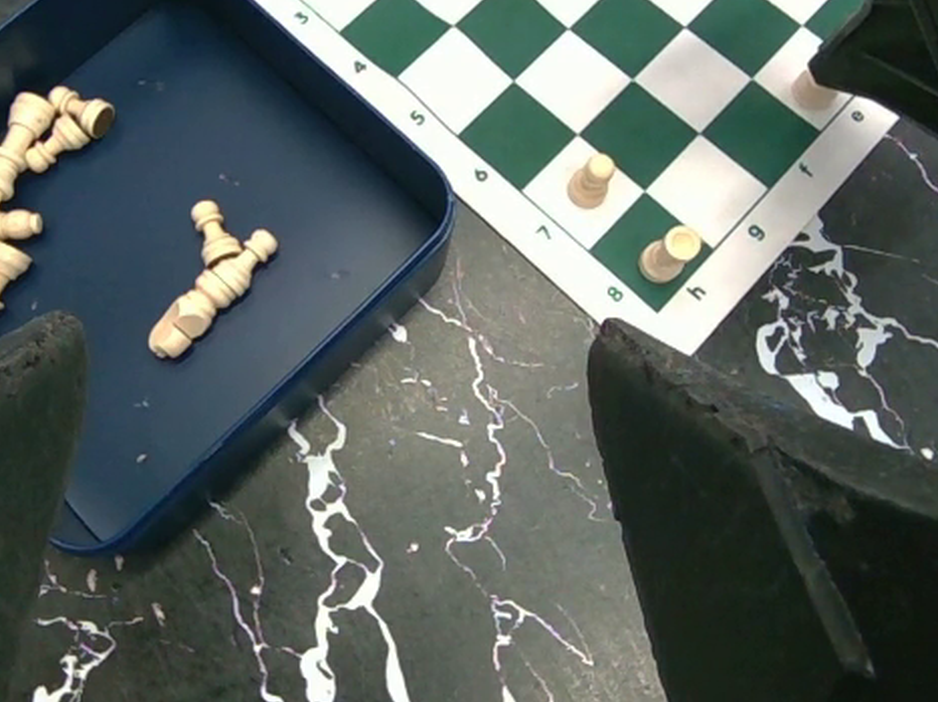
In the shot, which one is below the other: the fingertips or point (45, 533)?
point (45, 533)
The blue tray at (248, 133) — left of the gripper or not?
yes
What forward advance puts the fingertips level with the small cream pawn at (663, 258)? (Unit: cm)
12.9 centimetres
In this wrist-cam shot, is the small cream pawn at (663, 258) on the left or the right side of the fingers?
right
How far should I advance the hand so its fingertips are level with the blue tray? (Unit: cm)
19.4 centimetres
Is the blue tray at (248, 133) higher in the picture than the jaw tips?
yes
